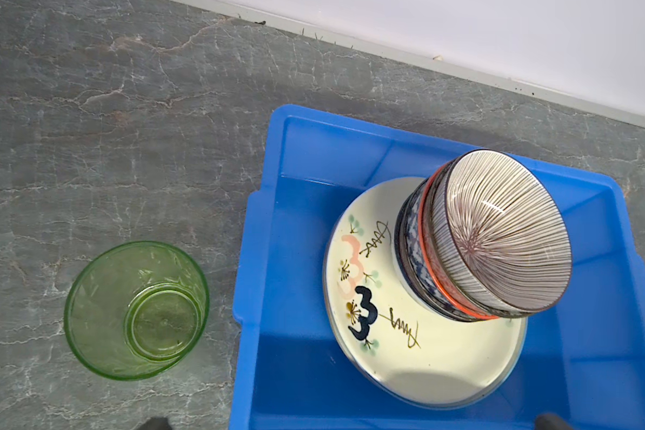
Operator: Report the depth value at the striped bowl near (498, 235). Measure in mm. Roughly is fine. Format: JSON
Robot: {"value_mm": 302}
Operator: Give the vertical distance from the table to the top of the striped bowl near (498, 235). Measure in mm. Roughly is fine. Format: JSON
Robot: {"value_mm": 166}
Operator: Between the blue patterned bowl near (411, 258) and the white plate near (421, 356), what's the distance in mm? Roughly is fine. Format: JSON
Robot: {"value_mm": 104}
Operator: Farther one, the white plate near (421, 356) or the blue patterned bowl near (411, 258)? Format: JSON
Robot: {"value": "white plate"}
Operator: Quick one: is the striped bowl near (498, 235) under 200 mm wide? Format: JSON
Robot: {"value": true}
